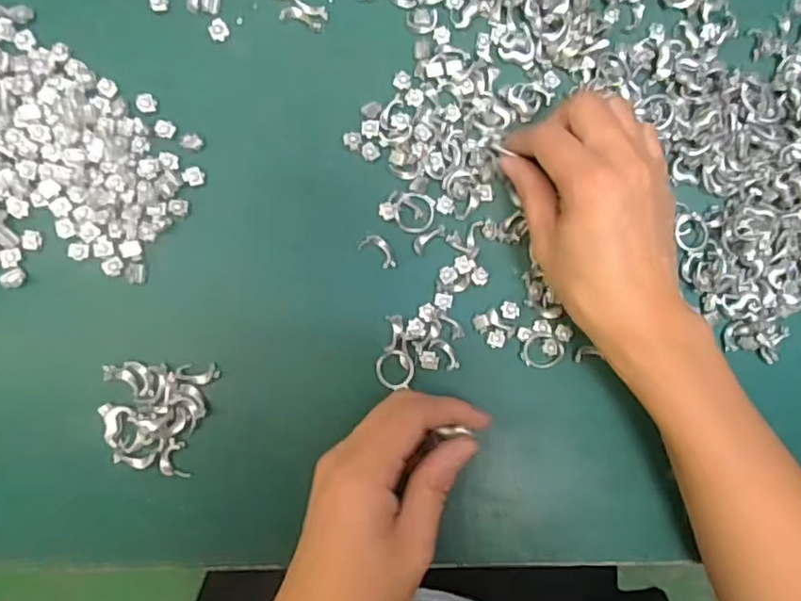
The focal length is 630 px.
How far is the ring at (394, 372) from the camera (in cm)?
32.4
